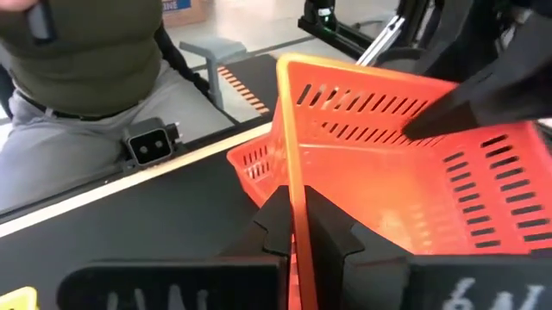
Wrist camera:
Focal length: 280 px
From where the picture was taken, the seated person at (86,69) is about 53cm away.
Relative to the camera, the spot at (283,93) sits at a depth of 11cm.
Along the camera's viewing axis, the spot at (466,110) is 15cm out.
